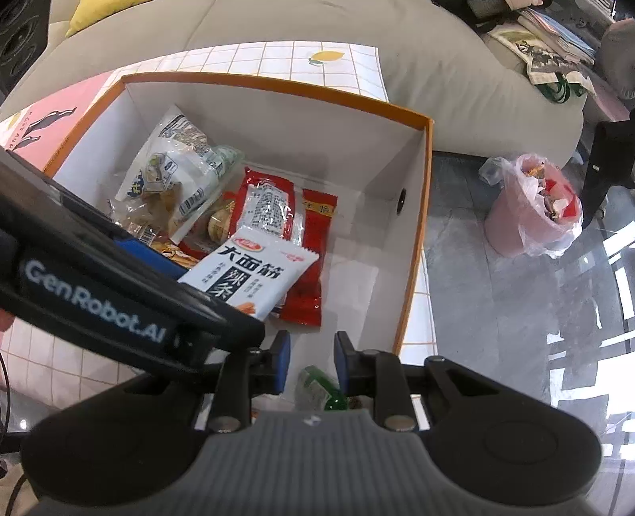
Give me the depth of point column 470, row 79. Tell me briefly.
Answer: 0.497 m, roughly.
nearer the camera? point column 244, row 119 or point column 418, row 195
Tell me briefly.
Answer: Point column 418, row 195 is nearer the lens.
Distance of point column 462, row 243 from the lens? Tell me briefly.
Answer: Around 0.727 m.
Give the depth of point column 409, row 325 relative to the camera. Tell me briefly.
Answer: 0.242 m from the camera.
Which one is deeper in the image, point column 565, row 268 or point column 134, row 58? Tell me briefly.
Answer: Point column 565, row 268 is more distant.
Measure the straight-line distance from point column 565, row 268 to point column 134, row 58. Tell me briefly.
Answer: 1.344 m
